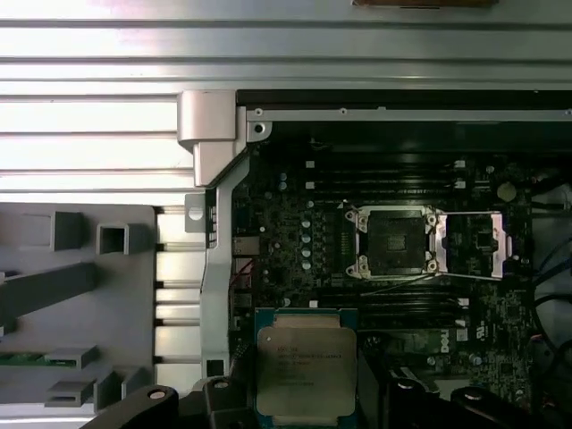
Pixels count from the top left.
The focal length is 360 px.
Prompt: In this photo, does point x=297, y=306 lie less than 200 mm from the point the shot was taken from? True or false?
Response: false

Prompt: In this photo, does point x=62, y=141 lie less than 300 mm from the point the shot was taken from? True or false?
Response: false

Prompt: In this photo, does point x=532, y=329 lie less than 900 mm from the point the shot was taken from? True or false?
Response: true

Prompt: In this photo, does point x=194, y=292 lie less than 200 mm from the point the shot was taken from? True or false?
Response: false

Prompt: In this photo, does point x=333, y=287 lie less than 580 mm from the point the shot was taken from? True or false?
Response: true

